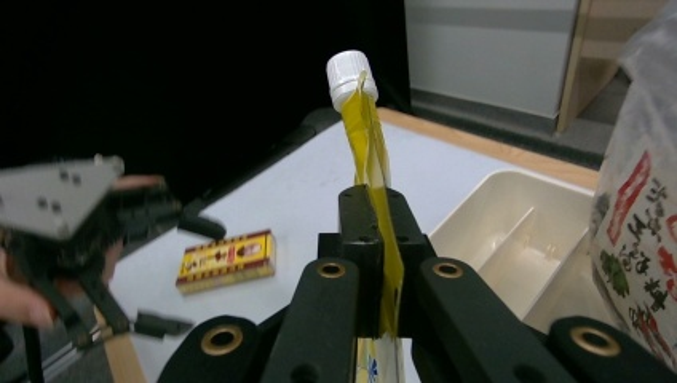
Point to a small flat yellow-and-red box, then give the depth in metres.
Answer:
(227, 257), 0.433 metres

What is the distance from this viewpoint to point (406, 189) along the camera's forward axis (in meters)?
0.49

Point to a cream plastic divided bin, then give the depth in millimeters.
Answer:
[511,240], 324 millimeters

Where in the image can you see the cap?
(347,74)

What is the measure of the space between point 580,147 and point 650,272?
4.609 feet

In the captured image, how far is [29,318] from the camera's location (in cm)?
22.0

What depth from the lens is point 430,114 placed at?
5.742ft

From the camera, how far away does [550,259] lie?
0.35 m

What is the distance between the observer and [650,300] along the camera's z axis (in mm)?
196

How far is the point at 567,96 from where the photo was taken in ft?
4.33

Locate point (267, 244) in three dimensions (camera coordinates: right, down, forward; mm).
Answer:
(-87, 67, 433)

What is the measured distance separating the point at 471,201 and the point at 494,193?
3.5 cm

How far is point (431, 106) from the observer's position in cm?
179.0

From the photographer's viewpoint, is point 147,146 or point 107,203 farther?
point 147,146

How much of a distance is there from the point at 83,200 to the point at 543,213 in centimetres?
37.9

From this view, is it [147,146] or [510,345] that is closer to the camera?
[510,345]

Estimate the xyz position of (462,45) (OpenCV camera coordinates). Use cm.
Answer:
(53.8, -62.9, 148.9)

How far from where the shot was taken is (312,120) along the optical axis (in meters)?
1.78

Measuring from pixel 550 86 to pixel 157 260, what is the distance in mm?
1466

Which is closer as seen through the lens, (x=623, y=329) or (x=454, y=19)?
(x=623, y=329)
